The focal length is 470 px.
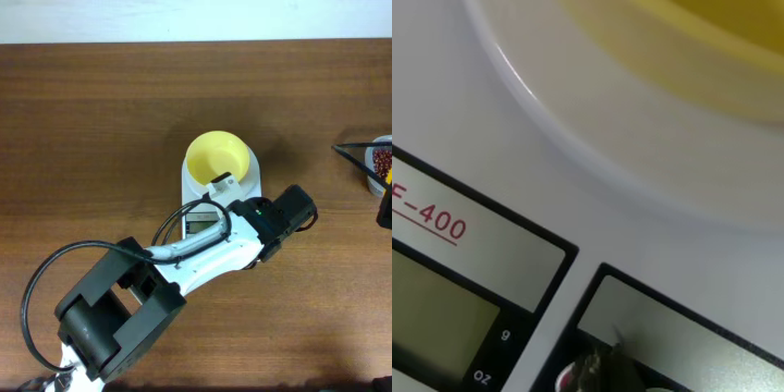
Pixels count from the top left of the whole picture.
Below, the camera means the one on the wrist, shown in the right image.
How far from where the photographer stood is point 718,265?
0.100 metres

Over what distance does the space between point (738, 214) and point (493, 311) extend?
0.055 m

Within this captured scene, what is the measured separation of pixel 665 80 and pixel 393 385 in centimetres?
8.5

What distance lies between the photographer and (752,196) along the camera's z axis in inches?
3.51

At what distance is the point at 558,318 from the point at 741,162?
1.97 inches

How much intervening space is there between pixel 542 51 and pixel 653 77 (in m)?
0.021

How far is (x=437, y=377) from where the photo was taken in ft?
0.332

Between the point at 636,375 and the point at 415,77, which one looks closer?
the point at 636,375

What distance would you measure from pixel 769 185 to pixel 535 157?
4.8cm

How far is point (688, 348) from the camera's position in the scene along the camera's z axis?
0.100 meters

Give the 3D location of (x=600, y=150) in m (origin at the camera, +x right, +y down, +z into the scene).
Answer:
(0.002, -0.009, 0.090)

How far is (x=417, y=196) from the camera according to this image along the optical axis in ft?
0.332

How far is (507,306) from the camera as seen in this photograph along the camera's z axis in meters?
0.101

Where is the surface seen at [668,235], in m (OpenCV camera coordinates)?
(0.017, 0.009, 0.100)

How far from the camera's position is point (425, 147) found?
0.332 ft

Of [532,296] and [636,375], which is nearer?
[636,375]

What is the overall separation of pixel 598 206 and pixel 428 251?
37 mm

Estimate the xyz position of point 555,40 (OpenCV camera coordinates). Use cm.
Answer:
(-0.6, -2.9, 8.9)

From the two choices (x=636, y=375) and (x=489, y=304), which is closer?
(x=636, y=375)

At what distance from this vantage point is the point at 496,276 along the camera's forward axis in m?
0.101

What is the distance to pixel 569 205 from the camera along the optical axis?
3.95 inches
